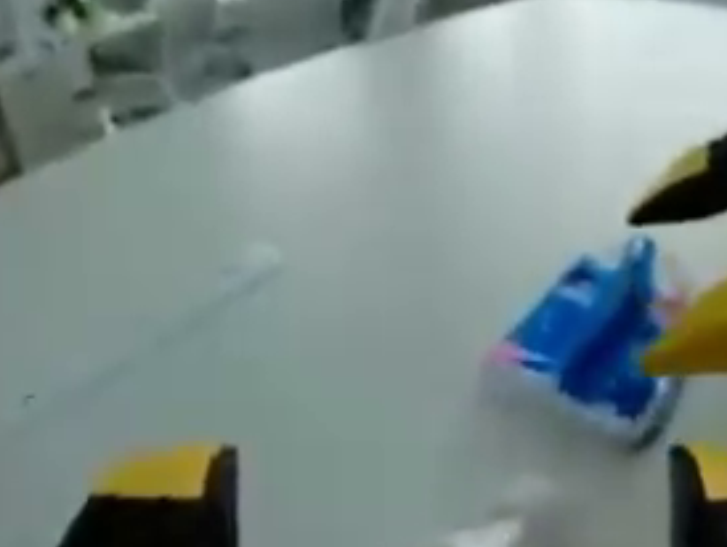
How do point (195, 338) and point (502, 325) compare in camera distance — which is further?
point (195, 338)

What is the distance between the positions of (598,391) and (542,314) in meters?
0.083

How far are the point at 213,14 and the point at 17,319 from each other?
2.393 meters

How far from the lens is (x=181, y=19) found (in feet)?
7.617

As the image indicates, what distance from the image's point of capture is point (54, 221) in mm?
629

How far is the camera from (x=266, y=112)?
0.849 metres

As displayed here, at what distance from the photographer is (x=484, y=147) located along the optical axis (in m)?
0.613

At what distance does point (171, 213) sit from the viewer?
58.9cm

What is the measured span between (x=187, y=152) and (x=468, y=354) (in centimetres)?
55.9

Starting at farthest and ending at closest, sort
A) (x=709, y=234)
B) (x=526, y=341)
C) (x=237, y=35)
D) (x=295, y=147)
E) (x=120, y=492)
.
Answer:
1. (x=237, y=35)
2. (x=295, y=147)
3. (x=709, y=234)
4. (x=526, y=341)
5. (x=120, y=492)

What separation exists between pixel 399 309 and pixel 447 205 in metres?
0.151

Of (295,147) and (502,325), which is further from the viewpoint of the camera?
(295,147)

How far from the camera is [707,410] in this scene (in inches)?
10.53

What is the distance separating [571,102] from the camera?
70.7 centimetres

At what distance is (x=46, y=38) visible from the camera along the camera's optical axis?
2.644 m

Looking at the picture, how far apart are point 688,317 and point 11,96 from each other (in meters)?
3.030

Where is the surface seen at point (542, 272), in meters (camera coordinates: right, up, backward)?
(0.133, 0.000, -0.405)

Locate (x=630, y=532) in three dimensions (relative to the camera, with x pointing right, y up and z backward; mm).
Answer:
(119, -125, -223)

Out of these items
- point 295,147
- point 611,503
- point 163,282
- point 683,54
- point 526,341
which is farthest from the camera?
point 683,54

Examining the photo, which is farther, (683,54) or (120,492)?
(683,54)

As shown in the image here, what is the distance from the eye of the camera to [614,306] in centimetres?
30.1

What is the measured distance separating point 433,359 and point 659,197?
0.179 metres

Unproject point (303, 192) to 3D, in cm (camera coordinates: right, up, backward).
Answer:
(-6.3, 8.3, -58.0)
